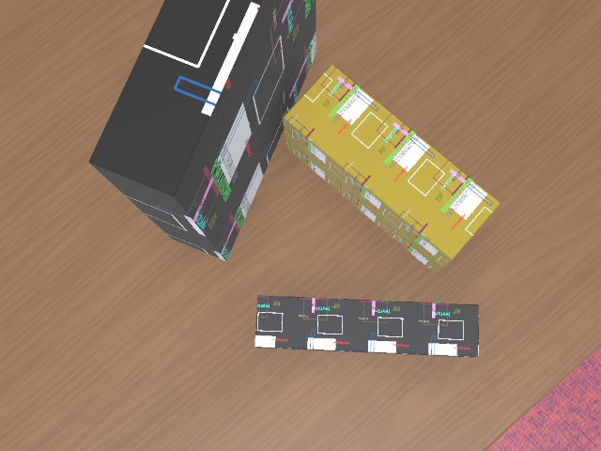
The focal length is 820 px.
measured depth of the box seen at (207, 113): 19.1 in
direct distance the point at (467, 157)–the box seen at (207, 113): 13.9 in
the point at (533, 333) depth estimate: 29.1 in
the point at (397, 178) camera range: 26.3 in
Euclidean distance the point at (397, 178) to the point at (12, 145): 14.6 in
